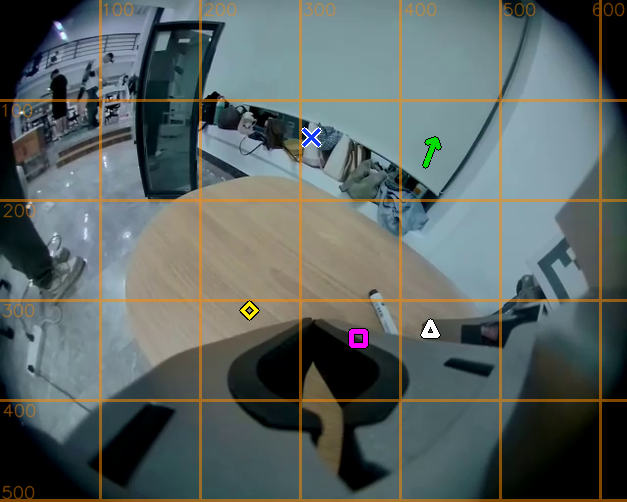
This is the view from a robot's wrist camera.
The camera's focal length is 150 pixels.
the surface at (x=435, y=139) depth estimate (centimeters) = 59.1
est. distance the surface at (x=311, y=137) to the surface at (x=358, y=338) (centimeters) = 91.9
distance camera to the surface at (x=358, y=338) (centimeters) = 6.0
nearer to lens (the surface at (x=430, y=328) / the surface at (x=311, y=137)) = surface at (x=430, y=328)
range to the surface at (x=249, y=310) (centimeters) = 13.5
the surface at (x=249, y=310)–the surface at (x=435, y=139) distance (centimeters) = 111.9
